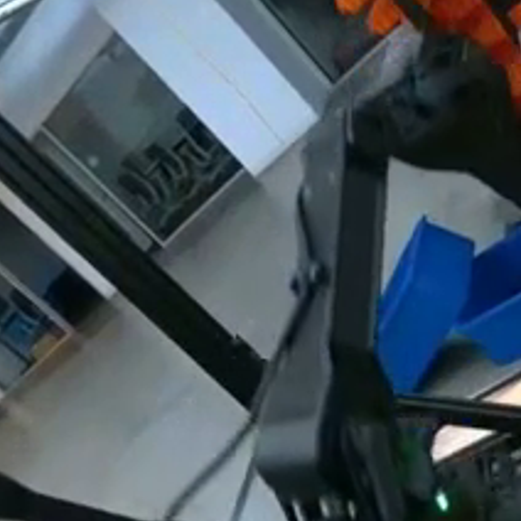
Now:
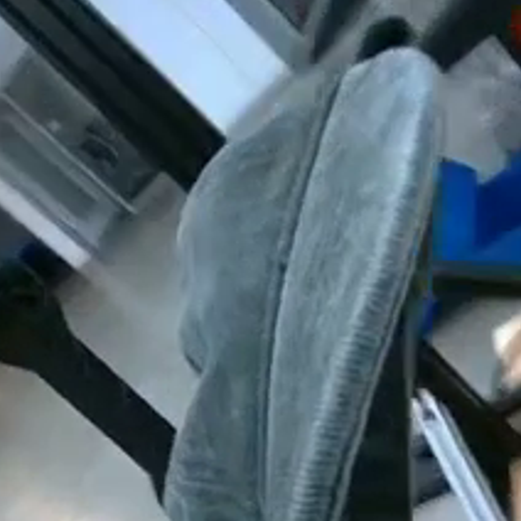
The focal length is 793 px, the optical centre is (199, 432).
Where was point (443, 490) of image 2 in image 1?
out of view
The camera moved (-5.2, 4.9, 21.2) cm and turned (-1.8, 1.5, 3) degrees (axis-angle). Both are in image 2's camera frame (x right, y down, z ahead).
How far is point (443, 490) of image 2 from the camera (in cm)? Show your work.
Same point in image 1: out of view, so can't triangulate
Depth by eye ≈ 68.7 cm
